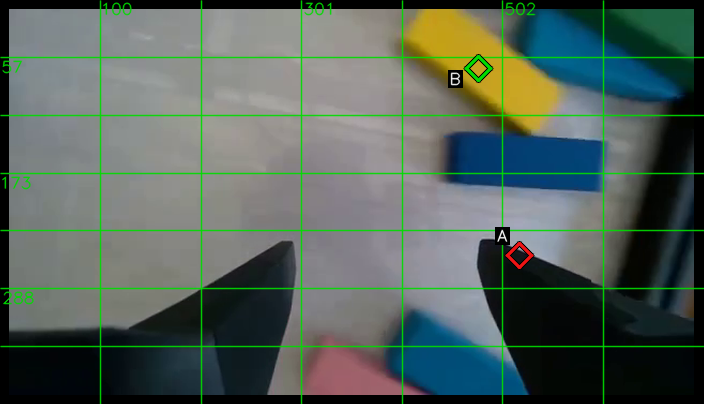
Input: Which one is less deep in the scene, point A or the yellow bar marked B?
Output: point A
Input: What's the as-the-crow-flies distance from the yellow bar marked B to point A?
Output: about 9.9 cm
